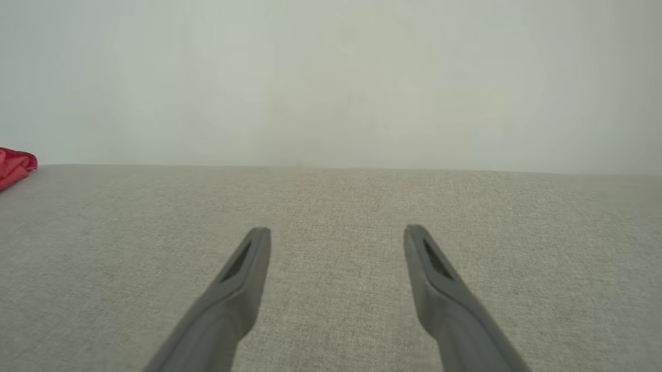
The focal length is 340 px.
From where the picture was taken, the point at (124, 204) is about 12.2 inches away.
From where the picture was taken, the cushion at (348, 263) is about 8.2 inches away.
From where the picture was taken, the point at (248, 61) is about 19.0 inches away.
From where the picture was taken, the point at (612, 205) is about 9.6 inches away.
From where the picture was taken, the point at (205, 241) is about 9.5 inches away.
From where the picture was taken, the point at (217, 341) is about 2.8 inches away.
